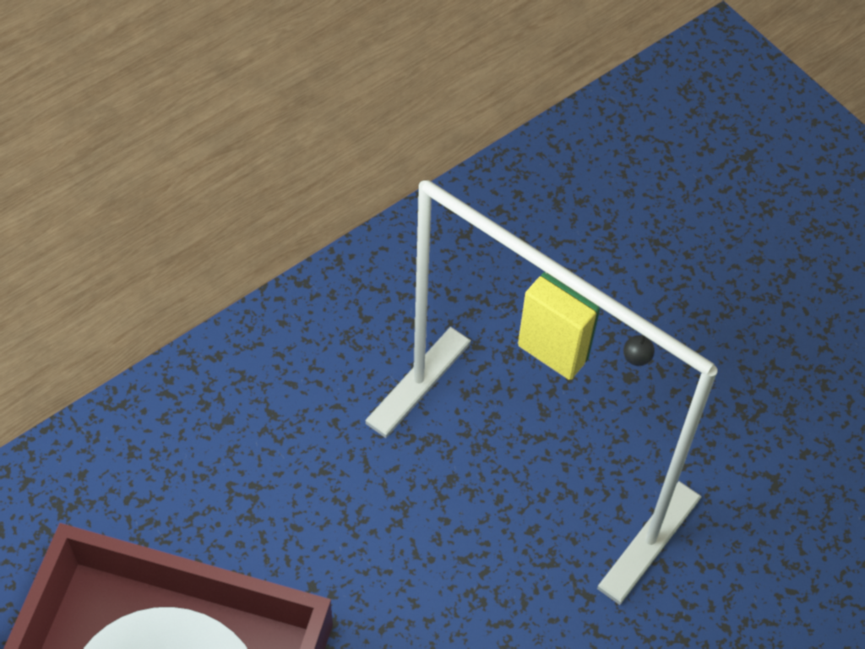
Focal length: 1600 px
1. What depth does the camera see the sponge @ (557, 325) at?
About 1.50 m
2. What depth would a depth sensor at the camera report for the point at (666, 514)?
About 1.78 m
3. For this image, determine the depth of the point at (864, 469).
About 1.83 m
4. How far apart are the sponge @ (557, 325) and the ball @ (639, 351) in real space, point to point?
About 0.08 m
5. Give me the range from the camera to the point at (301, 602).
About 1.65 m
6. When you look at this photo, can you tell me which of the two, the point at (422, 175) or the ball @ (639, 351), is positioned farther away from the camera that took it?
The point at (422, 175)
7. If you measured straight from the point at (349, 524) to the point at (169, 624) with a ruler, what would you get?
About 0.24 m
